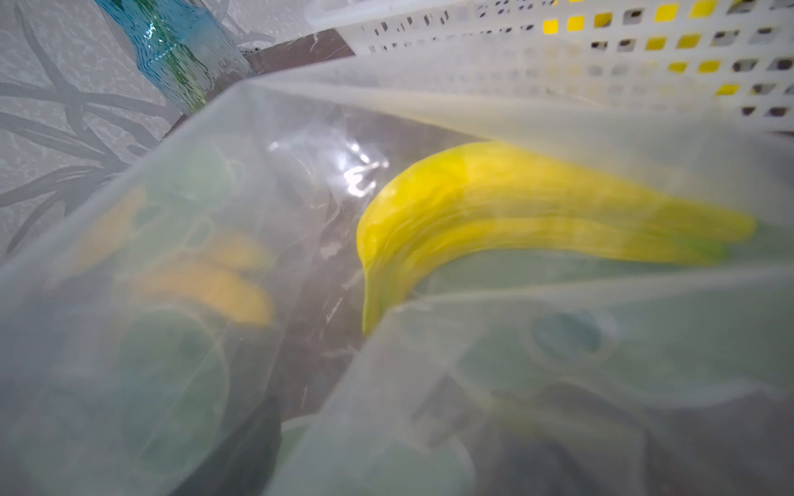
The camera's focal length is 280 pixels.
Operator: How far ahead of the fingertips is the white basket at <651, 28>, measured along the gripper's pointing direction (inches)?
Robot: 3.6
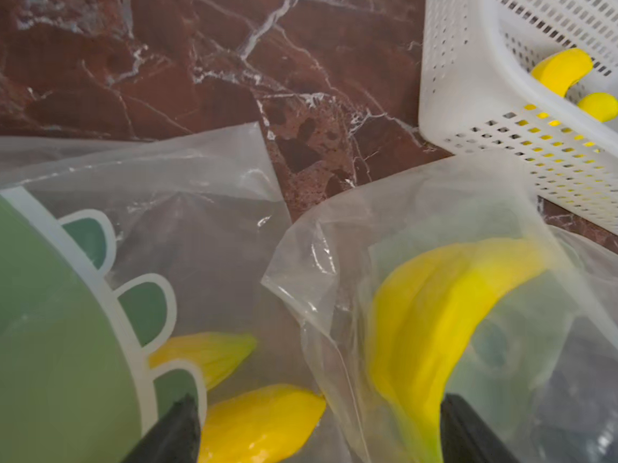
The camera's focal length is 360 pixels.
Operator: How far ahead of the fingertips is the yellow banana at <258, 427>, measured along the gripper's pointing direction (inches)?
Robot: 1.4
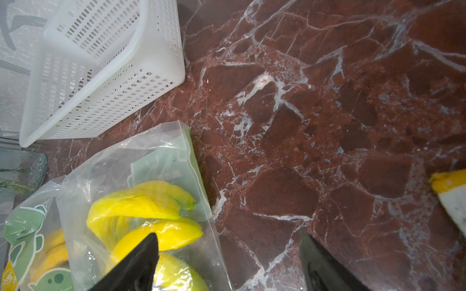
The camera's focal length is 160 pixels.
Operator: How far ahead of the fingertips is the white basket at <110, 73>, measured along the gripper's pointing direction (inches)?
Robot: 5.0
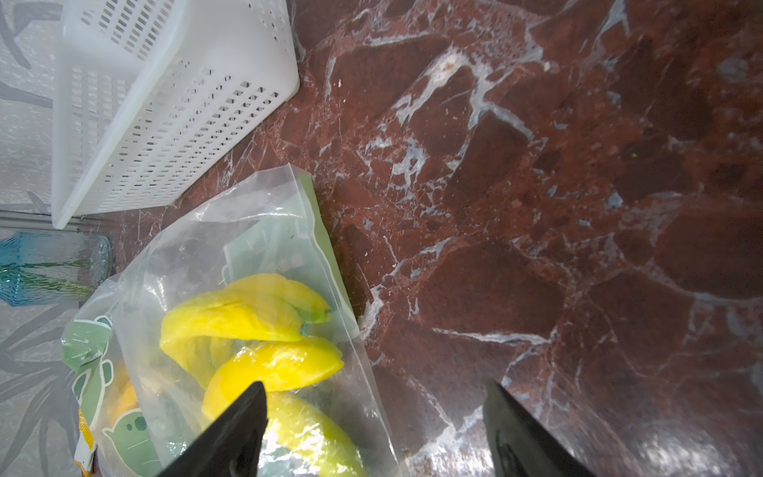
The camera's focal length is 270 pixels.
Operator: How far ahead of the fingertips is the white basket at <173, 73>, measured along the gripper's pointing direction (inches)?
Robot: 4.9
